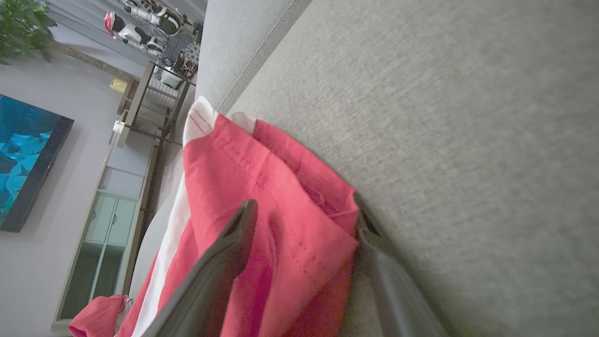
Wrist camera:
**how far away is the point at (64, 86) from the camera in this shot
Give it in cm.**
234.7

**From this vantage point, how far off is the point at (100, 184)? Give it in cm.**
190.6

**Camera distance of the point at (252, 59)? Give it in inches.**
15.7

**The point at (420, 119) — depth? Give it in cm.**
8.7

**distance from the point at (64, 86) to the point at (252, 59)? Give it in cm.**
324.1

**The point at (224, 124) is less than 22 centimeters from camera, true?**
yes

